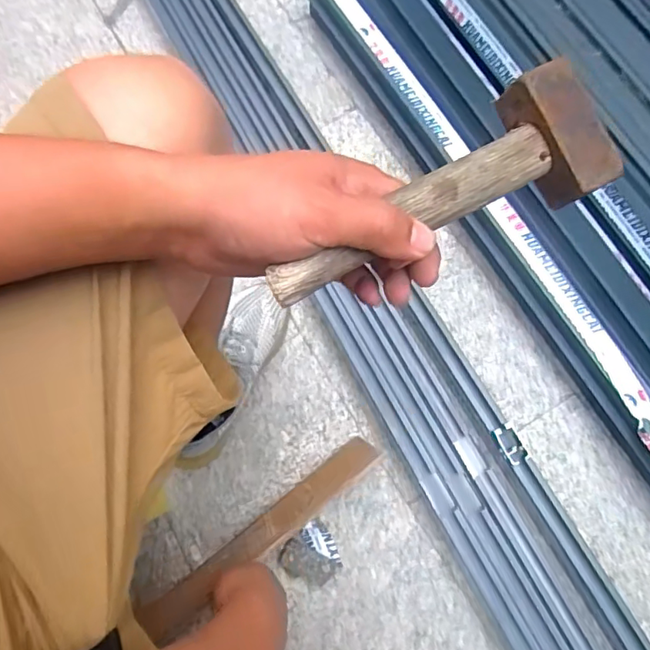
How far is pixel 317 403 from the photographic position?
0.805 m

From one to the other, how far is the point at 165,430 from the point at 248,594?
206mm

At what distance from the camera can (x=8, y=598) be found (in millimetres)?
325

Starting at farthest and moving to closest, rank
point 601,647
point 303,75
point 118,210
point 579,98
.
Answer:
point 303,75 → point 601,647 → point 579,98 → point 118,210

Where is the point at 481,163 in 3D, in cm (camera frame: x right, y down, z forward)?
(8.9, -9.2, 30.8)

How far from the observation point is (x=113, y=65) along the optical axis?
34.4cm

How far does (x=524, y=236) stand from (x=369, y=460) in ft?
1.302

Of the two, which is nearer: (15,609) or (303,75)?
(15,609)

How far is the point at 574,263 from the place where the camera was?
0.773 meters

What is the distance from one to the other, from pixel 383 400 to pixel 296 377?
138mm

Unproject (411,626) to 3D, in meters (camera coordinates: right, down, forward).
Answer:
(0.115, 0.401, 0.721)

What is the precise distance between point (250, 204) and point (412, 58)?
91.3 cm

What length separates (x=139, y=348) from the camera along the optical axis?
367 millimetres

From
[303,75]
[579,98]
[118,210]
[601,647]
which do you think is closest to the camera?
[118,210]

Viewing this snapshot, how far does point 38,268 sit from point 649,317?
0.759m

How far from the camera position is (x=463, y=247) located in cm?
86.9

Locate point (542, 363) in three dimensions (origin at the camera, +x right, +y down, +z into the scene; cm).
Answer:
(32.9, 5.8, 81.8)

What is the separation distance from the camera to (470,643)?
0.716 meters

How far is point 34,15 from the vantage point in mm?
1030

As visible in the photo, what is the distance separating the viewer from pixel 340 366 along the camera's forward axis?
0.827m

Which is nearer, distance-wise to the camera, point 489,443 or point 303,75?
point 489,443

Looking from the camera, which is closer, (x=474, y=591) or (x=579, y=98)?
(x=579, y=98)

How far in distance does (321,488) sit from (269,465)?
0.106 m
